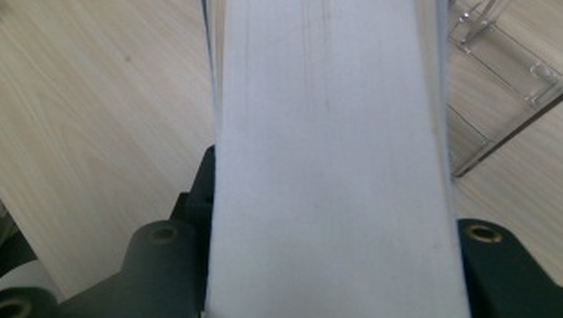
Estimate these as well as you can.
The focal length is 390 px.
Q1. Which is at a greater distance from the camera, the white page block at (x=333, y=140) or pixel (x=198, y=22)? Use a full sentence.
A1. Of the white page block at (x=333, y=140) and pixel (x=198, y=22), the more remote from the camera is pixel (x=198, y=22).

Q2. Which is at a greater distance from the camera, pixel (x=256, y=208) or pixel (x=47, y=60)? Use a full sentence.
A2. Of pixel (x=256, y=208) and pixel (x=47, y=60), the more remote from the camera is pixel (x=47, y=60).

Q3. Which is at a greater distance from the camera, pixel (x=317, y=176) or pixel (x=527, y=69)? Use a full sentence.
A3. Of pixel (x=317, y=176) and pixel (x=527, y=69), the more remote from the camera is pixel (x=527, y=69).

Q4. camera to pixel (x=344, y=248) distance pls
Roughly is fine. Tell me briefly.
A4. The range from the camera to pixel (x=344, y=248) is 3 inches.

